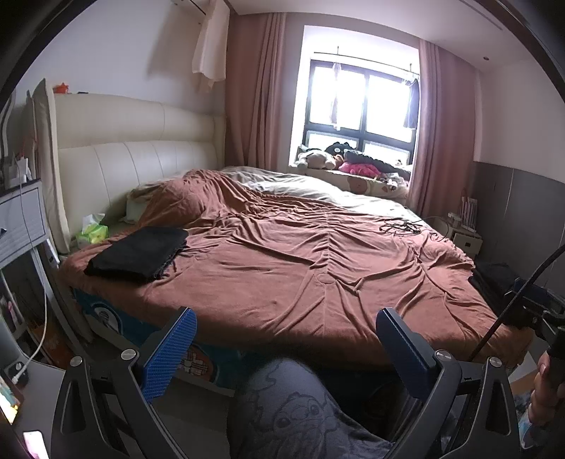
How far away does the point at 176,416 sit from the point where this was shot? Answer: Roughly 49.4 cm.
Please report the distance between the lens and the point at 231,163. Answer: Roughly 193.0 cm.
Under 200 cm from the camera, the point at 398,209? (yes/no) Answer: Yes.
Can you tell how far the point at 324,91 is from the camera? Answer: Roughly 227.4 cm.
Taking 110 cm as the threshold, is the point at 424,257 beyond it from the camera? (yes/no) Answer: No.
